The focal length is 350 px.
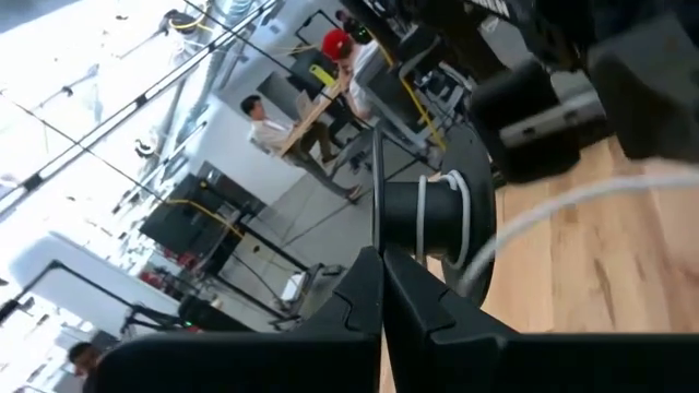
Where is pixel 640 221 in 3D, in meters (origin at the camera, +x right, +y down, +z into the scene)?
(0.360, 0.026, 0.436)

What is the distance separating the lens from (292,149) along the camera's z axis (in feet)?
11.825

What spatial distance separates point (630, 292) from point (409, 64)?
0.822 m

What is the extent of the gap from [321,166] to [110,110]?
210.6cm

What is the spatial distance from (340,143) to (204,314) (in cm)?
237.7

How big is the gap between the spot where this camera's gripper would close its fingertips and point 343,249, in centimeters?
324.7

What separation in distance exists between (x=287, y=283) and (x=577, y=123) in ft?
10.767

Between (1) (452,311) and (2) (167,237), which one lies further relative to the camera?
(2) (167,237)

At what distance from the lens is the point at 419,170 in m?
3.087

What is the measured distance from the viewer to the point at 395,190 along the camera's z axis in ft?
0.459

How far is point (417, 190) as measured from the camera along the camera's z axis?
14.0cm

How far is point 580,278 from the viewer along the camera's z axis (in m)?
0.453

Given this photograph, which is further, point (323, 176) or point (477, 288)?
point (323, 176)

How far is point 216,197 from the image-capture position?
2.738 metres

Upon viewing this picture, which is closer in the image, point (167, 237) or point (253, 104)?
point (167, 237)

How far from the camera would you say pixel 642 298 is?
0.381 metres

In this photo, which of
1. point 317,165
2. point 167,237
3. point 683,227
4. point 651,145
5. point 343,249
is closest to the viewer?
point 651,145

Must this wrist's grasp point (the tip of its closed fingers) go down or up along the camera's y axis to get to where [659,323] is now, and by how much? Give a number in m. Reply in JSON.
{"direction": "down", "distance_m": 0.107}

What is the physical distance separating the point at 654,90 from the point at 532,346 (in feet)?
0.556

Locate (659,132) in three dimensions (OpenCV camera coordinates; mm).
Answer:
(139, -31, 158)

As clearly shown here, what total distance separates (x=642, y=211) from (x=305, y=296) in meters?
2.848

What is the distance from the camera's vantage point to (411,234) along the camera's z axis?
133mm

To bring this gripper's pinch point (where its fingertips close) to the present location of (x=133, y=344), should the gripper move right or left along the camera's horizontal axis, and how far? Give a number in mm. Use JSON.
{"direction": "left", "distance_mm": 31}

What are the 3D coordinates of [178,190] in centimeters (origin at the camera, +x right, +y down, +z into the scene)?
(-129.1, -7.1, 261.4)

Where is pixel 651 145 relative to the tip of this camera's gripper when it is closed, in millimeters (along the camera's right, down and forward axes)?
(131, -45, 55)

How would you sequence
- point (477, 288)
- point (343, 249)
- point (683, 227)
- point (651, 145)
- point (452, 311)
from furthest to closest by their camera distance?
1. point (343, 249)
2. point (683, 227)
3. point (651, 145)
4. point (477, 288)
5. point (452, 311)

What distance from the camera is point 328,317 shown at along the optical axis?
61mm
